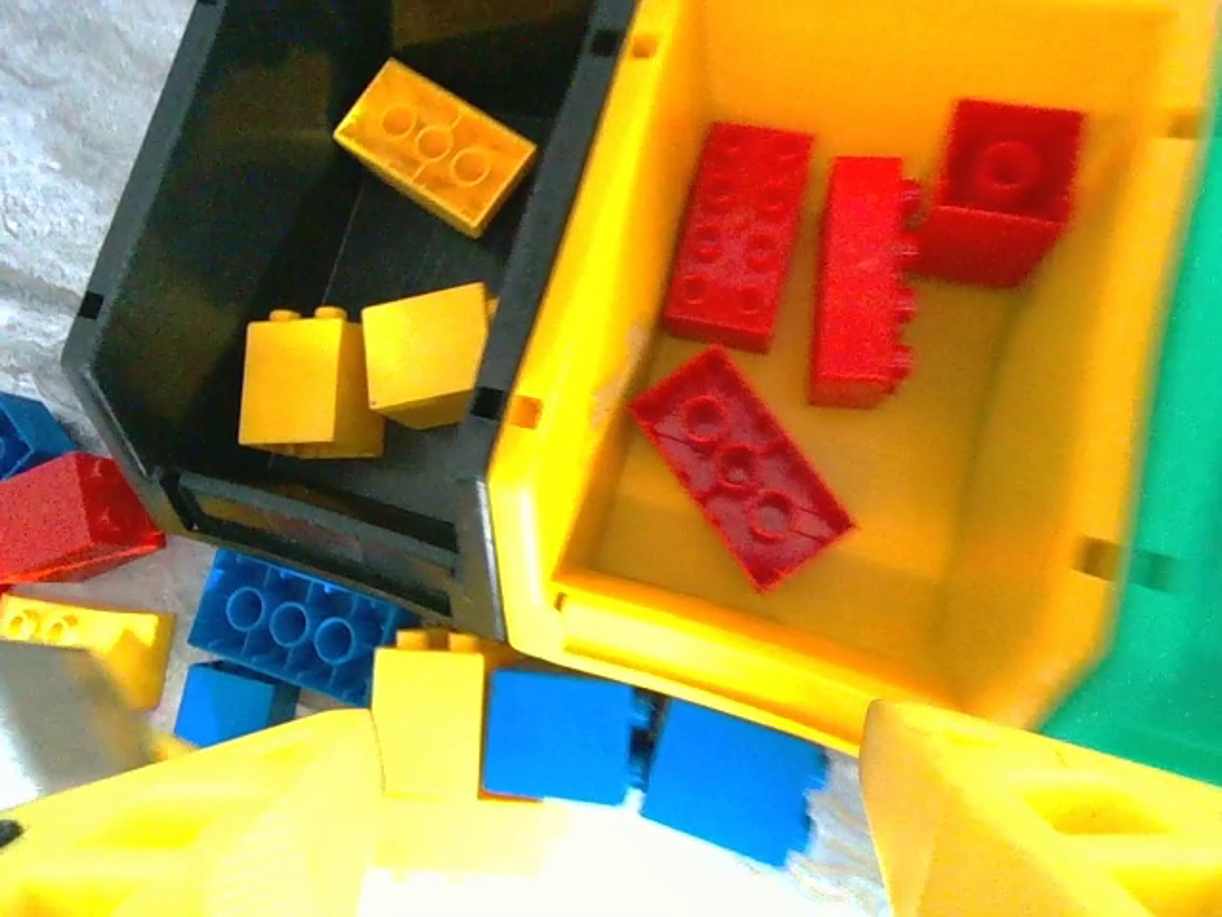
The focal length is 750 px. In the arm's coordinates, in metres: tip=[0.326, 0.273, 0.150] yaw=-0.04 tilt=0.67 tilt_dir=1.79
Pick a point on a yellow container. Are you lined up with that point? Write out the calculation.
Yellow container: pixel (919, 556)
Where the gripper would land, going straight down: (696, 676)
Gap right in the image ≈ 0.061 m
Gap up in the image ≈ 0.030 m
Image right, in the arm's axes = (cos(yaw), sin(yaw)) = (cos(-0.04), sin(-0.04)) = (0.999, -0.040)
Image up, in the arm's axes = (-sin(yaw), cos(yaw)) = (0.040, 0.999)
Move = gap right × image right + gap up × image up = 0.061 × (0.999, -0.040) + 0.030 × (0.040, 0.999) = (0.062, 0.028) m
Goal = tip + move = (0.326, 0.273) + (0.062, 0.028) = (0.388, 0.301) m
Distance to move = √(0.062² + 0.028²) = 0.068 m
Lined up (within 0.02 m)? 0.068 ≥ 0.02, so no
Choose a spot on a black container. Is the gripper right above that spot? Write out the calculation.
Black container: pixel (209, 211)
Where the gripper would land, going straight down: (696, 676)
Gap right in the image ≈ -0.129 m
Gap up in the image ≈ 0.128 m
Image right, in the arm's axes = (cos(yaw), sin(yaw)) = (cos(-0.04), sin(-0.04)) = (0.999, -0.040)
Image up, in the arm's axes = (-sin(yaw), cos(yaw)) = (0.040, 0.999)
Move = gap right × image right + gap up × image up = -0.129 × (0.999, -0.040) + 0.128 × (0.040, 0.999) = (-0.124, 0.133) m
Goal = tip + move = (0.326, 0.273) + (-0.124, 0.133) = (0.202, 0.406) m
Distance to move = √((-0.124)² + 0.133²) = 0.182 m
Lined up (within 0.02 m)? 0.182 ≥ 0.02, so no
